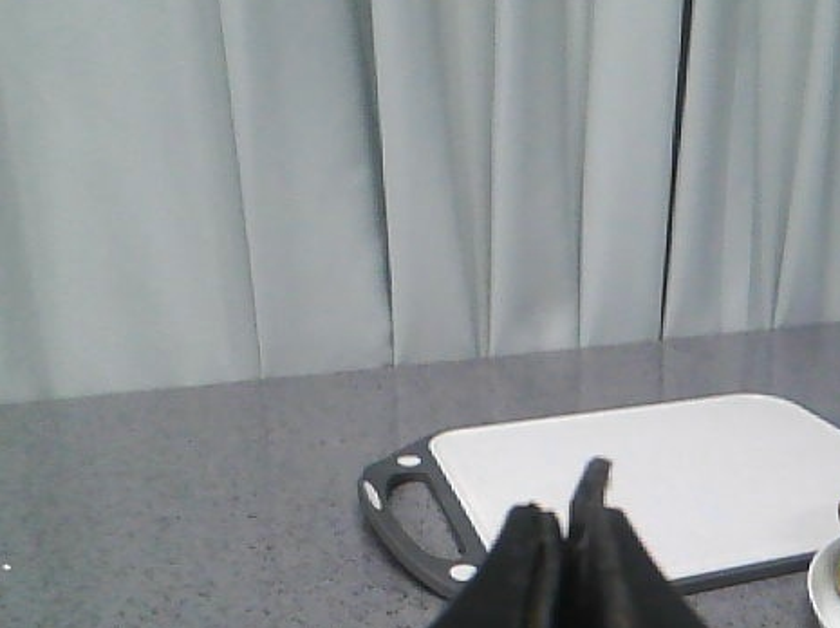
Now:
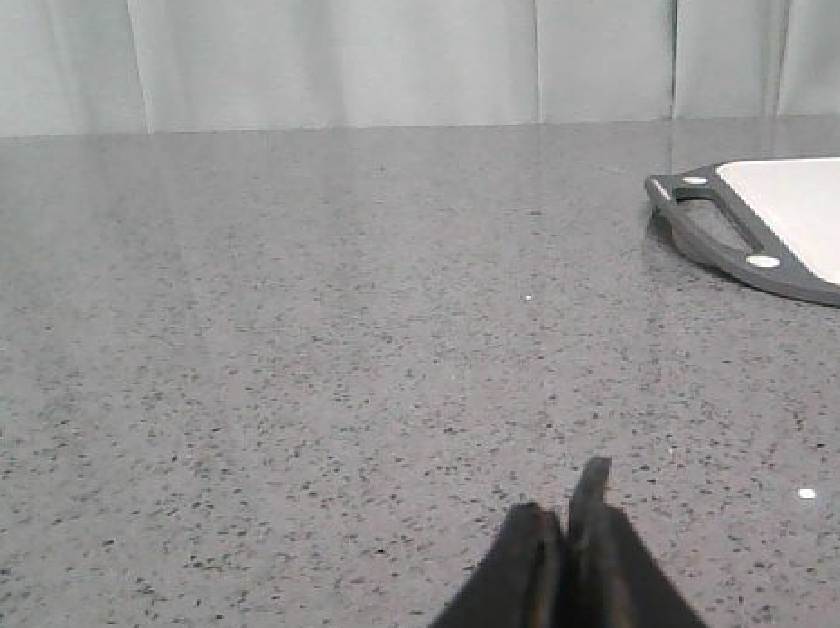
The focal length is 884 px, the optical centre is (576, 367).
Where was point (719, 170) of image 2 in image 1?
[432, 444]
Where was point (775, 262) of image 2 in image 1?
[475, 572]
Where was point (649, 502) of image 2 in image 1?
out of view
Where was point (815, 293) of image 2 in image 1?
hidden
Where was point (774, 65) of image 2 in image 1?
[483, 314]
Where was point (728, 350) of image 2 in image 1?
out of view
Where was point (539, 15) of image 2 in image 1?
[255, 283]
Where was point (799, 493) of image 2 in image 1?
out of view
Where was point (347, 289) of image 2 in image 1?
out of view
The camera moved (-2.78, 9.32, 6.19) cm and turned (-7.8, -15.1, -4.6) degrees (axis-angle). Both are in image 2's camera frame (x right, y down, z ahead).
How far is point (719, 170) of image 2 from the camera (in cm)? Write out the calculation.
In image 1: (432, 444)
Lens distortion: small
Without the rotation = (432, 444) rotated by (7.8, 15.1, 4.6) degrees = (666, 320)
Shift in y = 320 - 170 = 150 px
Pixels from centre = 320 - 367 = -47 px
Depth = (focal length × move down - pixels from centre × move ahead) / shift = (884 × 9.32 - (-47) × 6.19) / 150 = (8238.88 - (-290.93)) / 150 = 8529.81 / 150 = 56.9 cm
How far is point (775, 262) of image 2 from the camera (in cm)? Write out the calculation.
In image 1: (475, 572)
Lens distortion: small
Without the rotation = (475, 572) rotated by (7.8, 15.1, 4.6) degrees = (698, 449)
Shift in y = 449 - 262 = 187 px
Pixels from centre = 449 - 367 = 82 px
Depth = (focal length × move down - pixels from centre × move ahead) / shift = (884 × 9.32 - 82 × 6.19) / 187 = (8238.88 - 507.58) / 187 = 7731.3 / 187 = 41.3 cm
